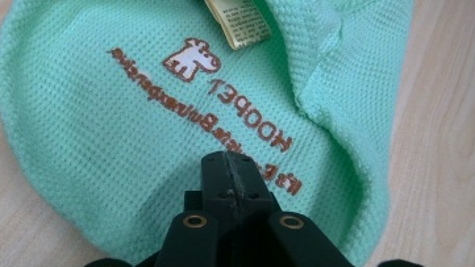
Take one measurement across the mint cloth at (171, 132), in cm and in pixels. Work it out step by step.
True span: about 16.4 cm
Edge pixels: (5, 132), (390, 132)
Span in the image = 390 - 5 = 385 px
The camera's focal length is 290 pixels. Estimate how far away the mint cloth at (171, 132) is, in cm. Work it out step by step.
Depth = focal length * true span / span in the image = 290 * 16.4 / 385 = 12.4 cm
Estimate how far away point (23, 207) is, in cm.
10.0
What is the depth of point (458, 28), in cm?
17.3
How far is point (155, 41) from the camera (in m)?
0.13
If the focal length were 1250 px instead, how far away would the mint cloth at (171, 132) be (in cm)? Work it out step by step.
Depth = focal length * true span / span in the image = 1250 * 16.4 / 385 = 53.2 cm
